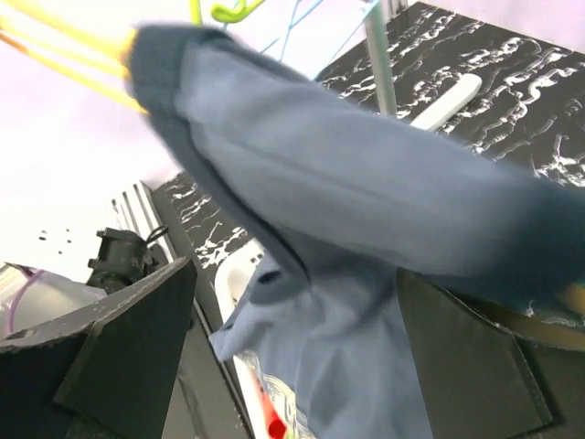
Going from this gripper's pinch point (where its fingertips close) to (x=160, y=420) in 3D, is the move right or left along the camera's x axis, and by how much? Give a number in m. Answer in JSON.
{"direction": "left", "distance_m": 0.041}

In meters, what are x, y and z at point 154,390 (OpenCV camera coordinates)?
(-0.043, 0.050, 0.107)

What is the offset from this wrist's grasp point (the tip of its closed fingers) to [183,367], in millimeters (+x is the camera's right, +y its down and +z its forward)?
(-163, 190, 369)

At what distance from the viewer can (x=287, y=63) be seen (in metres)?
0.807

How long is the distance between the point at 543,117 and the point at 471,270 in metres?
0.573

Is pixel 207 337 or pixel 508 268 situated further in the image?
pixel 207 337

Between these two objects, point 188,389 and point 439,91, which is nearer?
point 188,389

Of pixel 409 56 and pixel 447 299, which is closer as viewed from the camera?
pixel 447 299

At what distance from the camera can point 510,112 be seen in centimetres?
56.1

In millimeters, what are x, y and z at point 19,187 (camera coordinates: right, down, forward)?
(-542, -69, 693)

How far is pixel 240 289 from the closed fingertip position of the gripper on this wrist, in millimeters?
327

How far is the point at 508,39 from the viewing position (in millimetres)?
643

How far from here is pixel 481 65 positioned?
0.634m

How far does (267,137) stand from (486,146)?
534mm

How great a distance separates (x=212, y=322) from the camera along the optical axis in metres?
0.547

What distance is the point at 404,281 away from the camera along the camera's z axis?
134 mm

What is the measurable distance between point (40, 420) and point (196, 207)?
652 millimetres

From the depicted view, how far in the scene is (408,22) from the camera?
77.4 cm

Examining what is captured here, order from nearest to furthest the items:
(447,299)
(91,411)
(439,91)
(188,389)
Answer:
(91,411) < (447,299) < (188,389) < (439,91)

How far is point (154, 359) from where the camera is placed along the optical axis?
0.107 meters

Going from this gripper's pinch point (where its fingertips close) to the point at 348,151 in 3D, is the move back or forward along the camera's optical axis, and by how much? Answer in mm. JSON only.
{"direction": "back", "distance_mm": 48}

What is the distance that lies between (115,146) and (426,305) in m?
0.773

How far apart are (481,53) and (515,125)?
0.631 feet

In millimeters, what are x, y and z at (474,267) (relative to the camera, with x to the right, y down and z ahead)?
(48, 12, 95)

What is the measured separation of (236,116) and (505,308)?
0.308ft

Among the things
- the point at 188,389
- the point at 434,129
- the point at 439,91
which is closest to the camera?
the point at 188,389

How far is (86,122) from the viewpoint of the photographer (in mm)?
679
